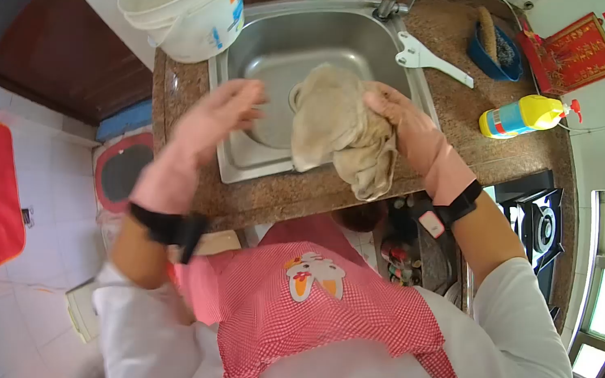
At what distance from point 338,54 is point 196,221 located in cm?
55.0

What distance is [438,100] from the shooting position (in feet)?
1.547

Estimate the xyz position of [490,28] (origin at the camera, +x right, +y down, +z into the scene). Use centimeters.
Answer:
(46.4, -41.3, 39.0)

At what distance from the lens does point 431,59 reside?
1.502ft

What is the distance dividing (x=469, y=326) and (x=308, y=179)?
34.3 centimetres

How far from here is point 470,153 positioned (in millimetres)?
479

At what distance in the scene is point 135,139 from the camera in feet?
3.771

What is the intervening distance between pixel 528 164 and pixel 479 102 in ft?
0.848

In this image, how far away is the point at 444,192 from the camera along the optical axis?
0.917 feet

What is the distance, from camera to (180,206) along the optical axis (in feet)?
0.878

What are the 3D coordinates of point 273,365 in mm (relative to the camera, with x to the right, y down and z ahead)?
(-25, 134, 154)

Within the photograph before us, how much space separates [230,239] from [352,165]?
0.841 m

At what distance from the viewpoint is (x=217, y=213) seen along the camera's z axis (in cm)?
42.5

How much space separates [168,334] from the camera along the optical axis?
18.5 centimetres

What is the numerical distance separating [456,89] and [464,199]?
35.9cm

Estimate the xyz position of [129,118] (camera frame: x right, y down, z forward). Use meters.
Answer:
(-1.026, -0.412, 1.154)

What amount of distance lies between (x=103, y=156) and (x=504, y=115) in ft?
5.969

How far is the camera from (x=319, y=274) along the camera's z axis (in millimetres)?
244
